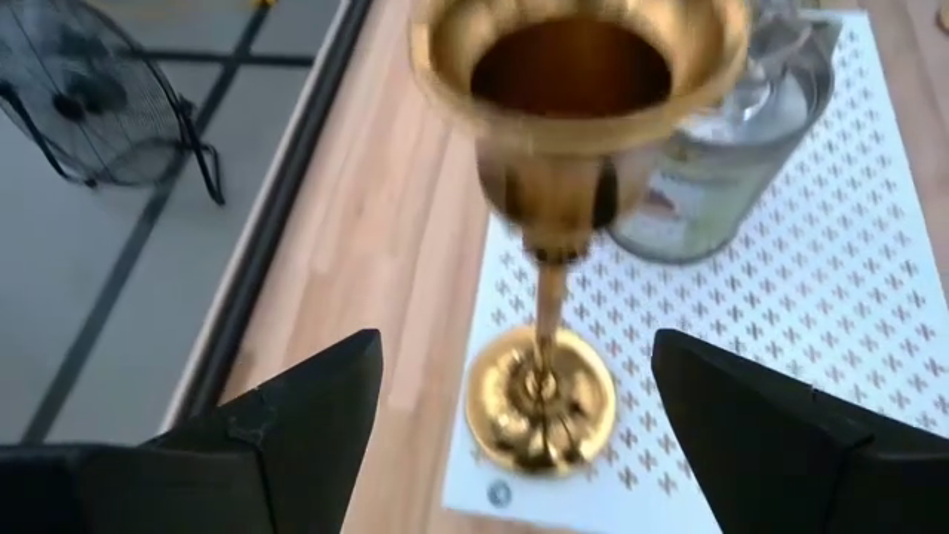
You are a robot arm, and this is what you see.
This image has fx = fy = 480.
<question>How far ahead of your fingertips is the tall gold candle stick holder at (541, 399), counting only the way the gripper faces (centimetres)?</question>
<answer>The tall gold candle stick holder at (541, 399): 7.2 cm.</answer>
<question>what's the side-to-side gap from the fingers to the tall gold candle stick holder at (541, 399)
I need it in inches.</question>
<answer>Approximately 0.6 in right.</answer>
